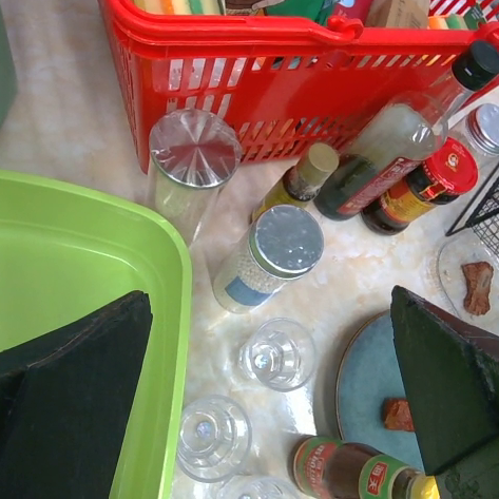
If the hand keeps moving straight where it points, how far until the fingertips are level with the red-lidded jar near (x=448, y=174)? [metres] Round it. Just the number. 0.24
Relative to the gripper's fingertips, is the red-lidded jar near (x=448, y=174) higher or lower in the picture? higher
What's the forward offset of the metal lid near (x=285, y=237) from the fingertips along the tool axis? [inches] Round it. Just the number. 5
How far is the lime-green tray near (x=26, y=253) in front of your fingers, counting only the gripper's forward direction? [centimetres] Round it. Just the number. 16
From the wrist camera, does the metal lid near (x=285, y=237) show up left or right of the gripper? right
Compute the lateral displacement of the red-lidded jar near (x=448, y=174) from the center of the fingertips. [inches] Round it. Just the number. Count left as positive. -7
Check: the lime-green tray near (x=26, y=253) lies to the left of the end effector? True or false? true
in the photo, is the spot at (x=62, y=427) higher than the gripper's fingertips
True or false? false
